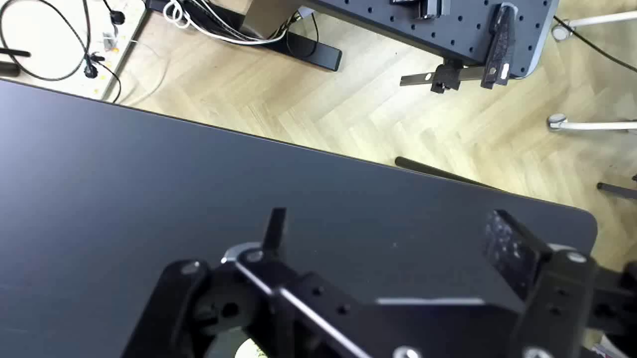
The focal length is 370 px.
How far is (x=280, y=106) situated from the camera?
1298 millimetres

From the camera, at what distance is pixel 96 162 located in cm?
44.1

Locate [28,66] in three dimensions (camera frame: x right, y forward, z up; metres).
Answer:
(-0.857, 1.073, 0.334)

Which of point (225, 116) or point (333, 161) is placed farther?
point (225, 116)

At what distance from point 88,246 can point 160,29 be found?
35.52 inches

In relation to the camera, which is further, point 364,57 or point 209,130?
point 364,57

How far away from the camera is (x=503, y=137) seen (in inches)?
62.45

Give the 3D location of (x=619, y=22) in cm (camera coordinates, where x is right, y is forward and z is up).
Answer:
(131.7, 160.8, 69.8)

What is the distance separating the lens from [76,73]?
3.615 ft

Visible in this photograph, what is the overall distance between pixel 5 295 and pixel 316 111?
1042mm

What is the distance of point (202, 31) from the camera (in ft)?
3.612

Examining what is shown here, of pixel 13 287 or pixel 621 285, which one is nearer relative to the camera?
pixel 621 285

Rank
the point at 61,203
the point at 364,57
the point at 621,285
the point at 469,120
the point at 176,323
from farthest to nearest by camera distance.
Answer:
the point at 469,120 → the point at 364,57 → the point at 61,203 → the point at 621,285 → the point at 176,323

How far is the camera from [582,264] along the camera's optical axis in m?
0.113

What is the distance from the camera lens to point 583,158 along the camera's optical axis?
1.725 meters

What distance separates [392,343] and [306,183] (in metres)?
0.452

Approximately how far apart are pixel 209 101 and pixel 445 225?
3.010 feet

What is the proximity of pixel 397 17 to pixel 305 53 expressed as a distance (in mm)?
833

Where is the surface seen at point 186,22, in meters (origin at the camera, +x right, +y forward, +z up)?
(-0.406, 1.111, 0.483)

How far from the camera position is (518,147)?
5.306 ft

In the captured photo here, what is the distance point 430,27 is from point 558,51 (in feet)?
4.772

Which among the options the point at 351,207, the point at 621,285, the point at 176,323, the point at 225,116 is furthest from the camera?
the point at 225,116

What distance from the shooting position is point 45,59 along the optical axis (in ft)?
3.536
